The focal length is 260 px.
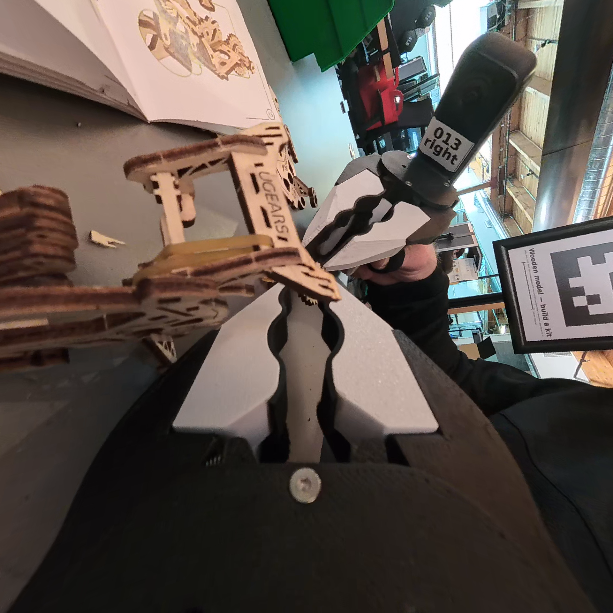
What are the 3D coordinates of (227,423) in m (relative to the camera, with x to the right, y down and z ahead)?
(-0.019, 0.029, 0.063)

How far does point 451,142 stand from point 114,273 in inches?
9.68

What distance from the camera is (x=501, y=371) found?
36.4cm

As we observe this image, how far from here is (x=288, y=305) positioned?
128mm

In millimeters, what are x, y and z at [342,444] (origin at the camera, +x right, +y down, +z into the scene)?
(32, 122, 228)

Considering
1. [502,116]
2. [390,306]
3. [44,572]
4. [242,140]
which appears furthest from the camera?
[390,306]

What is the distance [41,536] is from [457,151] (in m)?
0.296

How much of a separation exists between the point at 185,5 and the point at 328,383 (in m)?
0.185

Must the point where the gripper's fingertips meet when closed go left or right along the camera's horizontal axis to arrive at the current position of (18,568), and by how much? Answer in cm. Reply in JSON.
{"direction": "left", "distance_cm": 6.7}

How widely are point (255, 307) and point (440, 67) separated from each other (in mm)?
6239

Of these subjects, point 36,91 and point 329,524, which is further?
point 36,91

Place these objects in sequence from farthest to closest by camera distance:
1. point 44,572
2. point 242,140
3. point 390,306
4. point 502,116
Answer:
point 390,306, point 502,116, point 242,140, point 44,572

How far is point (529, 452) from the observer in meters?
0.236

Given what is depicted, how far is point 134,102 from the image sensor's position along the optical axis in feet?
0.305

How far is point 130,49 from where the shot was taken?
0.100 metres

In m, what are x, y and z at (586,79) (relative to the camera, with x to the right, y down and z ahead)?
(3.098, -2.505, 2.844)

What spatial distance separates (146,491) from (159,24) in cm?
17.0

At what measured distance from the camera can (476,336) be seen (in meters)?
3.924

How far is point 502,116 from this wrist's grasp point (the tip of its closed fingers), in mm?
174

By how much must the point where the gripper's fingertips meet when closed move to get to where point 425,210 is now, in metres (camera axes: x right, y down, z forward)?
(0.092, -0.059, 0.049)

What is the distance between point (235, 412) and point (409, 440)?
0.043 m

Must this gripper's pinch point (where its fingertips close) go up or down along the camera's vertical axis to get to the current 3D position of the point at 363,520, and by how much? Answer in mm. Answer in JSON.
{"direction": "down", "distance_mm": 53}

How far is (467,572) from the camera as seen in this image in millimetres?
39

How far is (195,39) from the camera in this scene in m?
0.125

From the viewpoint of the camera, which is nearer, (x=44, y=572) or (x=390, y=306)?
(x=44, y=572)

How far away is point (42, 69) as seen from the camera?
0.068 metres
